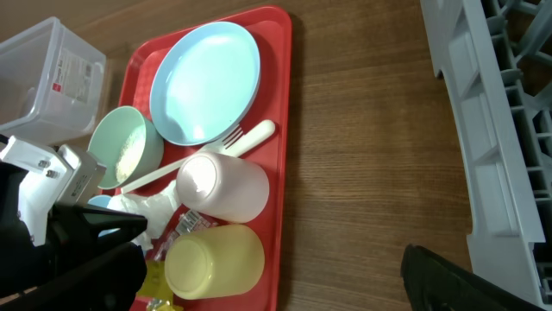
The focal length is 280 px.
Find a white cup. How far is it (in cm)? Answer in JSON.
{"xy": [222, 188], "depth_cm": 25.5}
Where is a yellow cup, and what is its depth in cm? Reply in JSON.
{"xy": [216, 256], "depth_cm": 24.2}
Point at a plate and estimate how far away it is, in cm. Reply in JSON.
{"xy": [205, 81], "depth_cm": 40.6}
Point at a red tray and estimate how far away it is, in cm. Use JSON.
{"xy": [267, 22], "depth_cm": 38.7}
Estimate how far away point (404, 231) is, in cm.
25.9
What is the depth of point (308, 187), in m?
0.308
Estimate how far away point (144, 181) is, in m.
0.343
